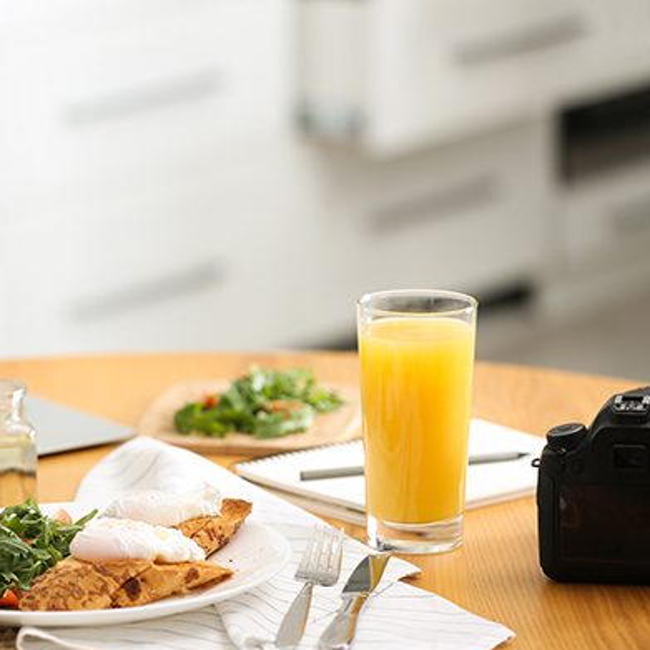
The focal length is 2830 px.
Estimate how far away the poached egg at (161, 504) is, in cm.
167.2
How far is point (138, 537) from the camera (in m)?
1.609
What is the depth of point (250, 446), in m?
1.958
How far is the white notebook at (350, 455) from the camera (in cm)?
183.3
